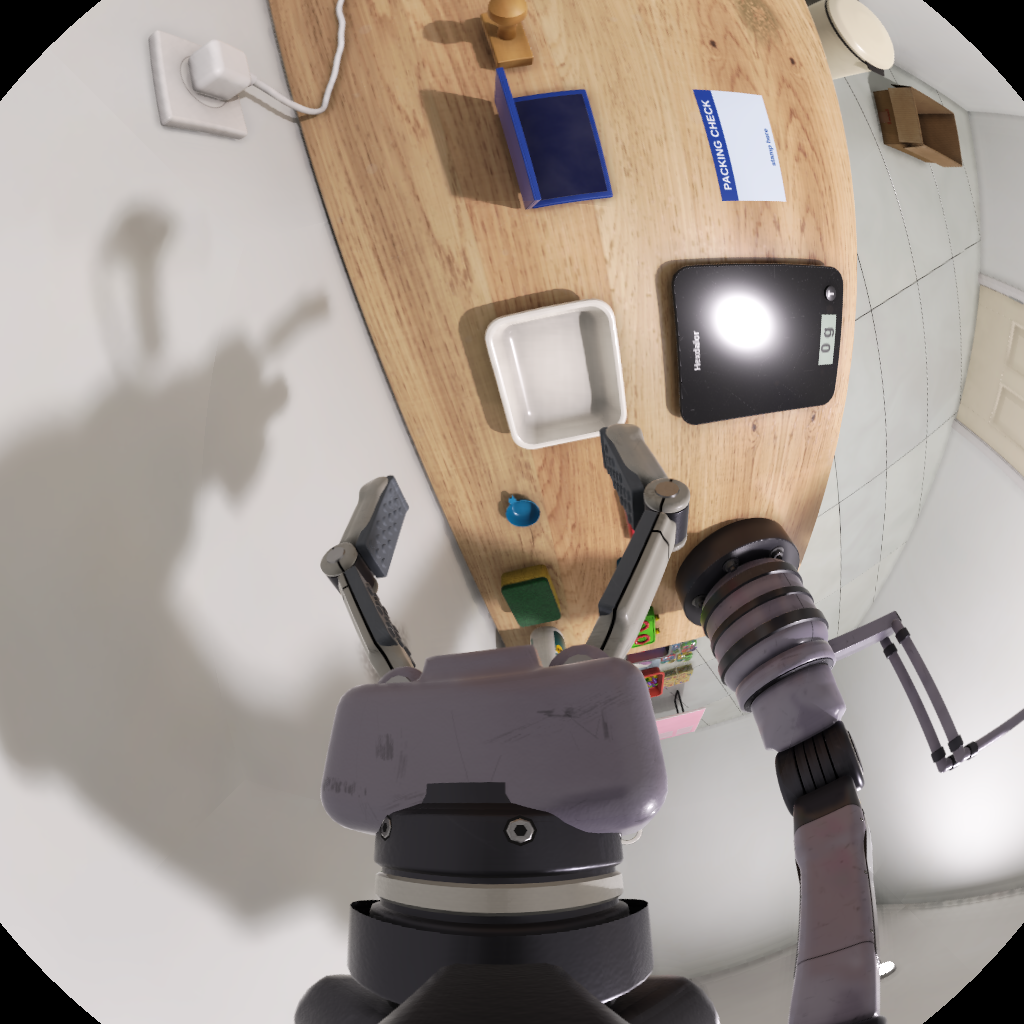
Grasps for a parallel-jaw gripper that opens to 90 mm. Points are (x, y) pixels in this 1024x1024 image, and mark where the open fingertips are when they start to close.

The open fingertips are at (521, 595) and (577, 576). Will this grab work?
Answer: No

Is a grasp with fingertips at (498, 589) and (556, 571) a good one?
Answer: Yes

